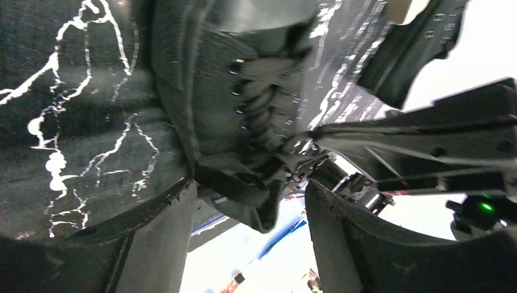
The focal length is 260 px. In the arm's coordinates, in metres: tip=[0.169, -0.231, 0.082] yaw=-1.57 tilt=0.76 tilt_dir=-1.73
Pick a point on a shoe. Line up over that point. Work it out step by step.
Shoe: at (232, 48)
Going straight down, the gripper lands at: (249, 180)
Offset right in the picture: about 0.018 m, ignoring height (the point only appears left of the landing spot because of the viewpoint)
Offset up in the picture: about 0.061 m
Picture right, in the arm's axes = (cos(yaw), sin(yaw)) = (cos(-1.57), sin(-1.57)) = (0.001, -1.000)
Picture up, in the arm's axes = (-sin(yaw), cos(yaw)) = (1.000, 0.001)
Move = offset right * picture right + offset up * picture up = 0.018 * (0.001, -1.000) + 0.061 * (1.000, 0.001) = (0.061, -0.018) m
New position = tip + move = (0.169, -0.231) + (0.061, -0.018) = (0.230, -0.249) m
Distance to move = sqrt(0.061^2 + (-0.018)^2) = 0.064 m
Already lined up (within 0.02 m)? 0.064 >= 0.02, so no
